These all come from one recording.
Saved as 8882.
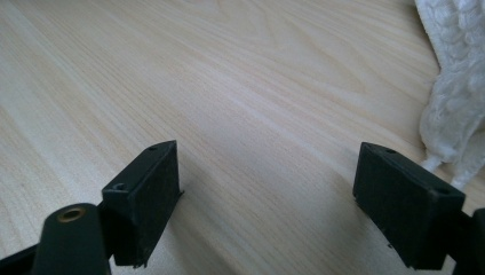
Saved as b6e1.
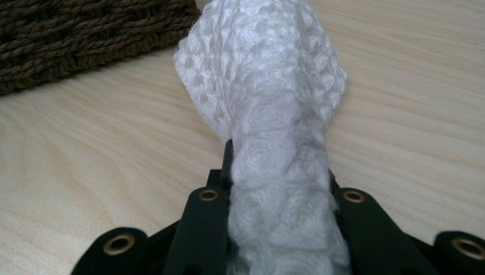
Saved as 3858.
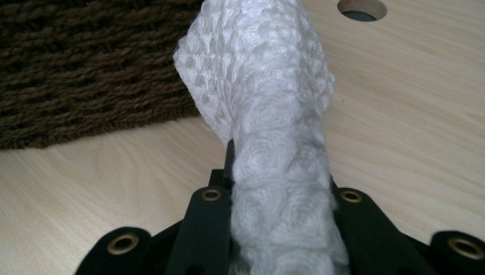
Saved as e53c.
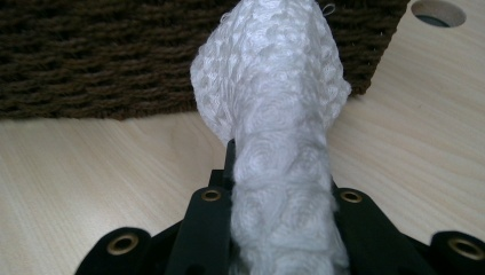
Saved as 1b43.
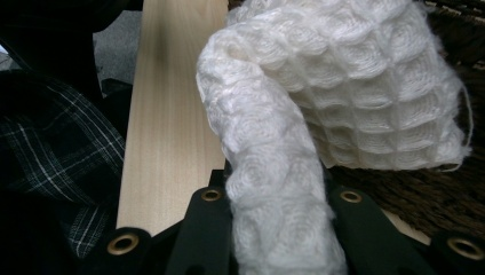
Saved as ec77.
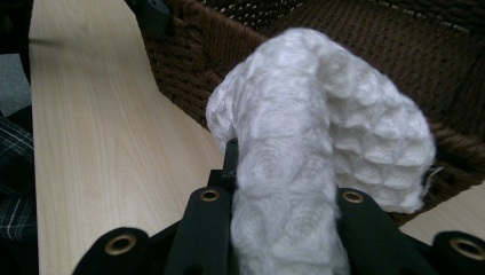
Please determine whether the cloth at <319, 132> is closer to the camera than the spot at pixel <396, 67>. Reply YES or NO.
YES
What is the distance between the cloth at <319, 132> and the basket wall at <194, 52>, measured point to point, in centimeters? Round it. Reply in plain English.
The actual distance between the cloth at <319, 132> and the basket wall at <194, 52> is close to 14 cm.
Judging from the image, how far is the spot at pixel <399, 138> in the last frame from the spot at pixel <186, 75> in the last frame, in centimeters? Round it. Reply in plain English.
The actual distance between the spot at pixel <399, 138> in the last frame and the spot at pixel <186, 75> in the last frame is close to 17 cm.
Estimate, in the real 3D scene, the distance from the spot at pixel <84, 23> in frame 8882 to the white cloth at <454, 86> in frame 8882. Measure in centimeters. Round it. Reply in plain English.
The estimated distance from the white cloth at <454, 86> in frame 8882 to the spot at pixel <84, 23> in frame 8882 is 20 cm.
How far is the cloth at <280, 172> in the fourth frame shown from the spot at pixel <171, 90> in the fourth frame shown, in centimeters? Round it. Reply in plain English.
The estimated distance from the spot at pixel <171, 90> in the fourth frame shown to the cloth at <280, 172> in the fourth frame shown is 12 cm.
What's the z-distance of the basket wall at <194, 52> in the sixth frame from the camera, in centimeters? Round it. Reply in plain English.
In camera coordinates, the basket wall at <194, 52> in the sixth frame has a depth of 18 cm.
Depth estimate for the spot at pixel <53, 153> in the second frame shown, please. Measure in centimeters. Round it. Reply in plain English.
As far as I can tell, the spot at pixel <53, 153> in the second frame shown is 13 cm from the camera.
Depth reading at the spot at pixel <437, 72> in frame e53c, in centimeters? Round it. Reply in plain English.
Along the camera's viewing axis, the spot at pixel <437, 72> in frame e53c is 21 cm out.
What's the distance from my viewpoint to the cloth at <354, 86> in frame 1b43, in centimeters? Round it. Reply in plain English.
The range from the camera to the cloth at <354, 86> in frame 1b43 is 9 cm.
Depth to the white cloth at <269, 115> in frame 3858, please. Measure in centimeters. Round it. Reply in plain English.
The white cloth at <269, 115> in frame 3858 sits 8 cm from the camera.
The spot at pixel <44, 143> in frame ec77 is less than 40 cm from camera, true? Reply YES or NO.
YES
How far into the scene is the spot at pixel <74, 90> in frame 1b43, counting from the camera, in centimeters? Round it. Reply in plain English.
The spot at pixel <74, 90> in frame 1b43 has a depth from the camera of 21 cm.
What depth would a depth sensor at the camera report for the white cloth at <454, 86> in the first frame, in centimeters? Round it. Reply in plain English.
The range from the camera to the white cloth at <454, 86> in the first frame is 10 cm.
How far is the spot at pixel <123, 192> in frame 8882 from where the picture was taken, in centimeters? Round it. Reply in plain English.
Seen from the camera, the spot at pixel <123, 192> in frame 8882 lies at a depth of 6 cm.
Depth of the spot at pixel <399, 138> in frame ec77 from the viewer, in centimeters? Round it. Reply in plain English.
The distance between the lens and the spot at pixel <399, 138> in frame ec77 is 9 cm.
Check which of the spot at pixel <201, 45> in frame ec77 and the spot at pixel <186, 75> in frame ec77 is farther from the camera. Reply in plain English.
Looking at the spot at pixel <201, 45> in frame ec77 and the spot at pixel <186, 75> in frame ec77, the one further back is the spot at pixel <186, 75> in frame ec77.
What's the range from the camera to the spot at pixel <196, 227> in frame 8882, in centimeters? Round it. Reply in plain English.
The range from the camera to the spot at pixel <196, 227> in frame 8882 is 9 cm.
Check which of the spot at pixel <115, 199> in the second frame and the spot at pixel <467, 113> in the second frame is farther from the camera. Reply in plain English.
Of the two, the spot at pixel <115, 199> in the second frame and the spot at pixel <467, 113> in the second frame, the farther is the spot at pixel <467, 113> in the second frame.
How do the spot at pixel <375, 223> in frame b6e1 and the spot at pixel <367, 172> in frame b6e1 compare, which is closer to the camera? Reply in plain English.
Weighing the spot at pixel <375, 223> in frame b6e1 against the spot at pixel <367, 172> in frame b6e1 for camera distance, the nearer is the spot at pixel <375, 223> in frame b6e1.
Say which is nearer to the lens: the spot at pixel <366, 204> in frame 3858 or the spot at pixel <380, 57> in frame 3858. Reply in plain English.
Weighing the spot at pixel <366, 204> in frame 3858 against the spot at pixel <380, 57> in frame 3858 for camera distance, the nearer is the spot at pixel <366, 204> in frame 3858.
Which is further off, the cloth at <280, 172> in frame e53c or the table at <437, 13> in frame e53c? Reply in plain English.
In terms of distance to the camera, between the cloth at <280, 172> in frame e53c and the table at <437, 13> in frame e53c the larger belongs to the table.
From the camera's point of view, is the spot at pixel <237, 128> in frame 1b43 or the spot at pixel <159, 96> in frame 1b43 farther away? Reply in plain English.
In terms of distance to the camera, between the spot at pixel <159, 96> in frame 1b43 and the spot at pixel <237, 128> in frame 1b43 the larger belongs to the spot at pixel <159, 96> in frame 1b43.
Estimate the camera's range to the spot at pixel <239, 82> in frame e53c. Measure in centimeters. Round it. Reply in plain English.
From the lens, the spot at pixel <239, 82> in frame e53c is about 9 cm away.
